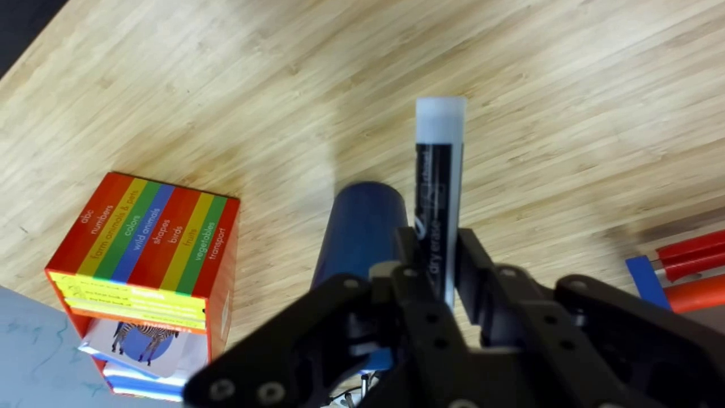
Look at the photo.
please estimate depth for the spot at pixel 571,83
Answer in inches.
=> Close to 10.2 in.
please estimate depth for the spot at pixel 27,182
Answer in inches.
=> Close to 14.1 in.
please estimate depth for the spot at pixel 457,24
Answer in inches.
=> Close to 9.3 in.
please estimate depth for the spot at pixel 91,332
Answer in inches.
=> Close to 14.1 in.
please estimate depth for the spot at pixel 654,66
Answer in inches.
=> Close to 9.8 in.
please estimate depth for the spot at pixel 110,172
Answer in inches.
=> Close to 13.2 in.
